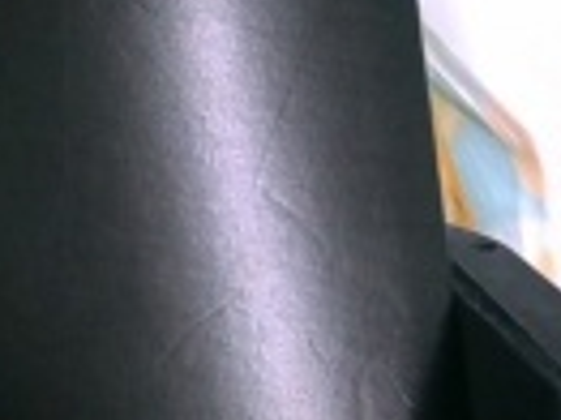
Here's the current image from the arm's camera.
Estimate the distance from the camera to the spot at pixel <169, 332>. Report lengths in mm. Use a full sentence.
Relative to the camera, the spot at pixel <169, 332> sits at a depth of 84 millimeters.
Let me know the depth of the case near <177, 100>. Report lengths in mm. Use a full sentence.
The camera's distance to the case near <177, 100> comes out to 91 millimeters.
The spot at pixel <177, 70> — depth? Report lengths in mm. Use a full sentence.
The estimated depth of the spot at pixel <177, 70> from the camera is 91 millimeters.
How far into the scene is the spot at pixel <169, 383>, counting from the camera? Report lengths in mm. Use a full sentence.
The spot at pixel <169, 383> appears at a camera distance of 82 millimeters.
